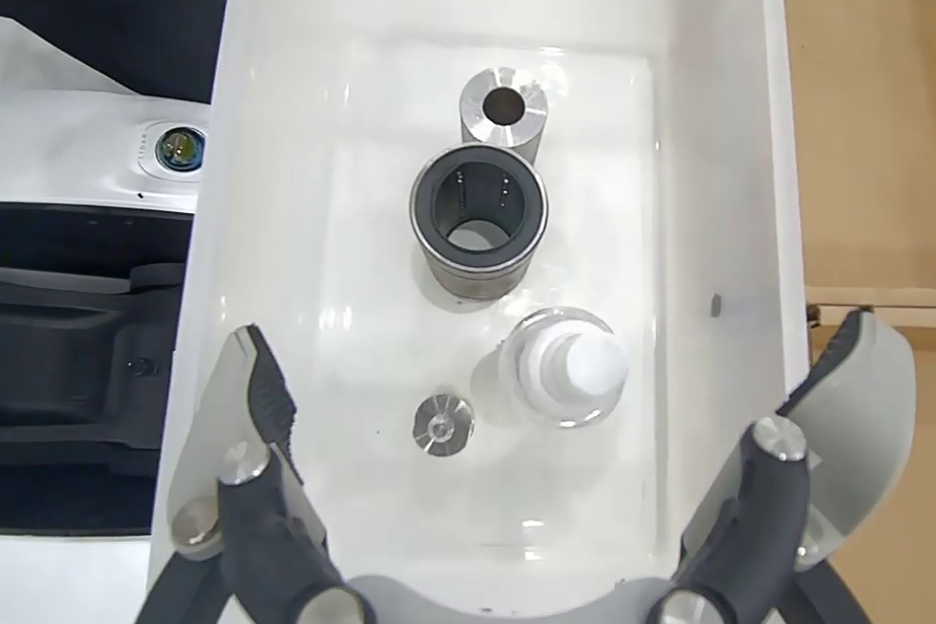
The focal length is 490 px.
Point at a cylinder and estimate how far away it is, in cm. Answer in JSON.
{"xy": [502, 104], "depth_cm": 21.2}
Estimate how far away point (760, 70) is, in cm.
17.6
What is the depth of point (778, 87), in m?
0.170
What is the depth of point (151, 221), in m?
0.461
